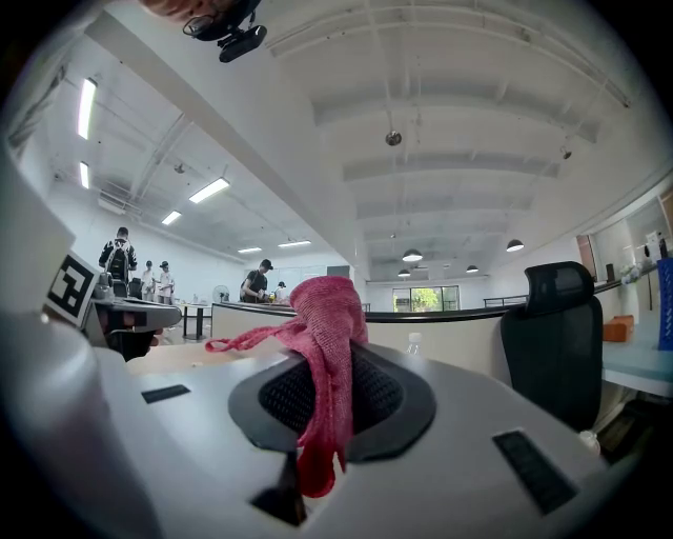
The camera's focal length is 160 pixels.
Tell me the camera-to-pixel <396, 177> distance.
2.99 m
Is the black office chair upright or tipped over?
Upright
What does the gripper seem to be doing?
Holding a pinkish-red knitted or cloth item
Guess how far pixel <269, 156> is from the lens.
1.18 m
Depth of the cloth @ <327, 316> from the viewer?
0.10 m
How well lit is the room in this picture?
The room is brightly and fairly evenly lit, though the corners of the image go dark.
